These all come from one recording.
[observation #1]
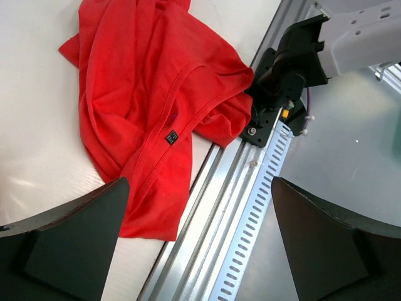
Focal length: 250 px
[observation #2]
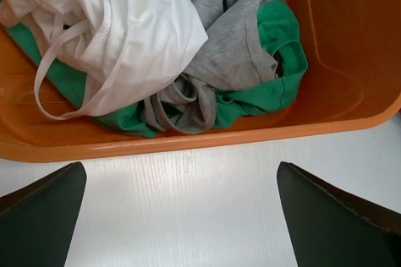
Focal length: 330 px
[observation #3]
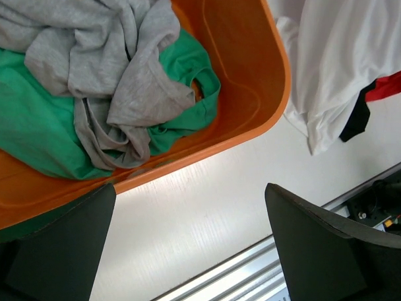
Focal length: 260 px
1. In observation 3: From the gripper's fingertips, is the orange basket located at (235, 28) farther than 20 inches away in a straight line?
No
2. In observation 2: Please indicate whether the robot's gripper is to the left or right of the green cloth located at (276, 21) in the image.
Left
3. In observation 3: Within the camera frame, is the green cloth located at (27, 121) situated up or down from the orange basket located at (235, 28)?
Down
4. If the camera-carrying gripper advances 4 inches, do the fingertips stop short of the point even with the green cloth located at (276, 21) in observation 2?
Yes
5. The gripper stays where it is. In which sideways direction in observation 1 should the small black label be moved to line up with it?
Right
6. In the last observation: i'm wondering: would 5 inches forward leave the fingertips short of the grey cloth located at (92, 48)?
Yes
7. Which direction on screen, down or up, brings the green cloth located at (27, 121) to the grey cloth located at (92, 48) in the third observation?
Up
